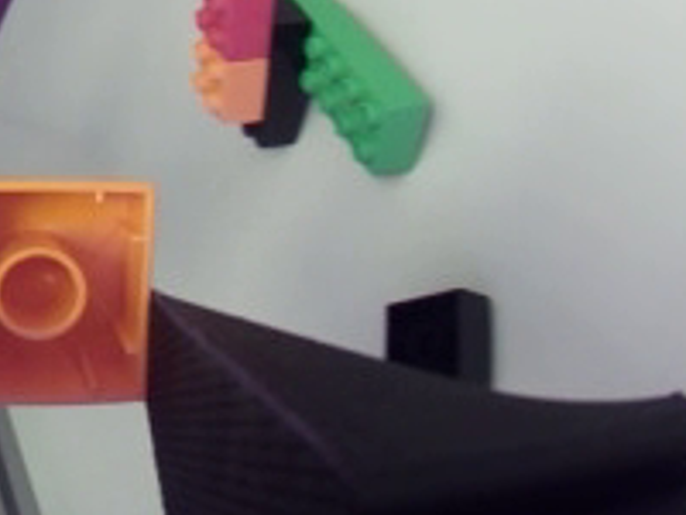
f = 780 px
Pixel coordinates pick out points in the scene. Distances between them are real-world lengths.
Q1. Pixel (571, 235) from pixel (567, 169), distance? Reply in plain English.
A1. A string stretched from pixel (571, 235) to pixel (567, 169) would measure 22 mm.

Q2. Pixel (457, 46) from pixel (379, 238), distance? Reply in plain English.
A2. A string stretched from pixel (457, 46) to pixel (379, 238) would measure 79 mm.

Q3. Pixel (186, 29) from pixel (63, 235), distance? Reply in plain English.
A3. A string stretched from pixel (186, 29) to pixel (63, 235) would measure 376 mm.

